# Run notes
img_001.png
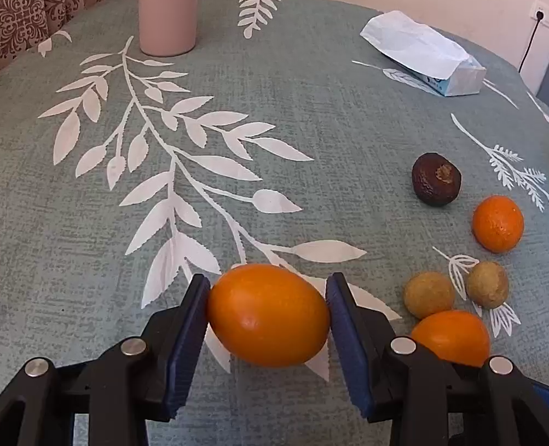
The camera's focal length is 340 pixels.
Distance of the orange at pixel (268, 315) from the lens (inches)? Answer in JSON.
{"answer_in": 4.1}

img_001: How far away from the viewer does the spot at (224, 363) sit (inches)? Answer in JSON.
{"answer_in": 5.2}

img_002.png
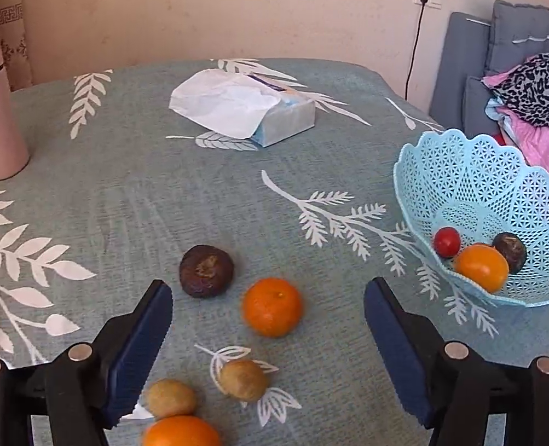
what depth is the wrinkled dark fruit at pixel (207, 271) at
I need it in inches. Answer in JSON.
{"answer_in": 9.2}

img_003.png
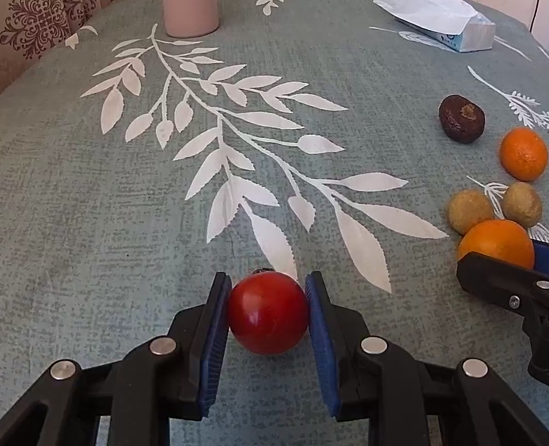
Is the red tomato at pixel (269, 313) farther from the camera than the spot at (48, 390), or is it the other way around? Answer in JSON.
{"answer": "red tomato at pixel (269, 313)"}

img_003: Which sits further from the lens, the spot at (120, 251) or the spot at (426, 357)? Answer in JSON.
{"answer": "spot at (120, 251)"}

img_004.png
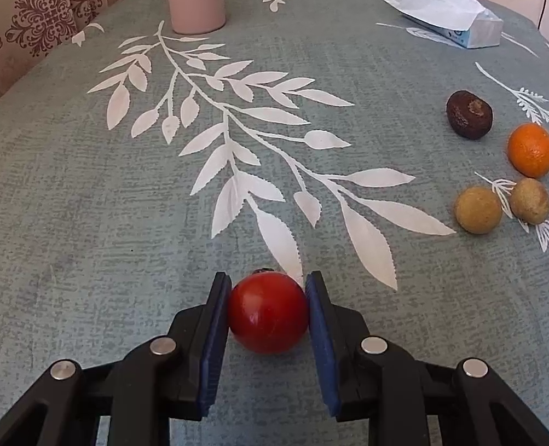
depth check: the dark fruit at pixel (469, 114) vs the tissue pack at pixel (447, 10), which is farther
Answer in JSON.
{"answer": "tissue pack"}

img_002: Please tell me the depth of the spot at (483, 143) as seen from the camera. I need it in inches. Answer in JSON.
{"answer_in": 12.7}

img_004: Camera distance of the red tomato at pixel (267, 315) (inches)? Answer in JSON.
{"answer_in": 4.1}

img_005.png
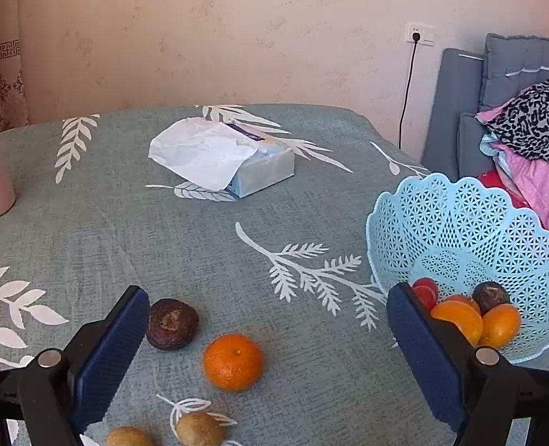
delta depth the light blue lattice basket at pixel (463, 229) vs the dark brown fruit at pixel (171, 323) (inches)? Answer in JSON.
{"answer_in": 4.1}

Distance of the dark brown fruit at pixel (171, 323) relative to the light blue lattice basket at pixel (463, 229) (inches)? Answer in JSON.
{"answer_in": 12.1}

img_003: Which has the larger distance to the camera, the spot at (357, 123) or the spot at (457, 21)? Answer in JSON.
{"answer": "spot at (457, 21)"}

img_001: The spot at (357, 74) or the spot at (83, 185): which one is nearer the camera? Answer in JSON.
{"answer": "spot at (83, 185)"}

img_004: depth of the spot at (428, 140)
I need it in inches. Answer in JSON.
{"answer_in": 8.3}

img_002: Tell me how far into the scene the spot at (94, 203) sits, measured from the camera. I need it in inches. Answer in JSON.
{"answer_in": 11.5}

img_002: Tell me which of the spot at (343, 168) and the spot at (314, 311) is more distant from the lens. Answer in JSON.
{"answer": "spot at (343, 168)"}

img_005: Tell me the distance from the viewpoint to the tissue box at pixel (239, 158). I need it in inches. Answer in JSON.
{"answer_in": 14.2}

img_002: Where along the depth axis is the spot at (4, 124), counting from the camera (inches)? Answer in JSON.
{"answer_in": 10.9}

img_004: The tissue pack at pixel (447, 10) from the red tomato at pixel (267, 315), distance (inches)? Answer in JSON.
{"answer_in": 15.5}

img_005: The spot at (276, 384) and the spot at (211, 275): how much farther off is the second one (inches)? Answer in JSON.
{"answer_in": 3.0}

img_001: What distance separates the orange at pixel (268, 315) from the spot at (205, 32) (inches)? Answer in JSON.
{"answer_in": 14.8}

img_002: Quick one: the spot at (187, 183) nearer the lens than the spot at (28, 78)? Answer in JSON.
{"answer": true}

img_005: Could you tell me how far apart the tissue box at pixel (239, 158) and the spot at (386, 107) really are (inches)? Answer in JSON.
{"answer_in": 47.9}

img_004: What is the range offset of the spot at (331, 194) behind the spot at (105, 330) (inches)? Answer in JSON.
{"answer_in": 2.2}

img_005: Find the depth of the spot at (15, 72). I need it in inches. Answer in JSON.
{"answer_in": 28.6}

